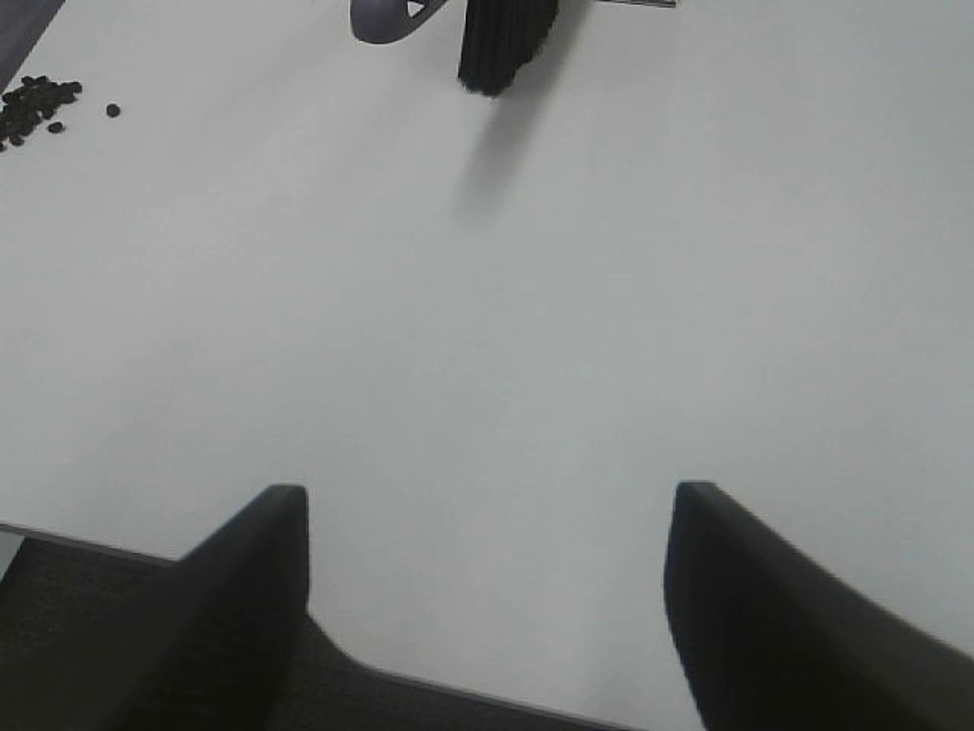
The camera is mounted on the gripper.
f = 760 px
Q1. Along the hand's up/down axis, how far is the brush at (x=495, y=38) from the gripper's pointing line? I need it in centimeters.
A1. 7.7 cm up.

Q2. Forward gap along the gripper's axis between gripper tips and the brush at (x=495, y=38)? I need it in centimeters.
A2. Approximately 42.9 cm.

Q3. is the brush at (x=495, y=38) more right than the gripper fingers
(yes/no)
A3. Yes.

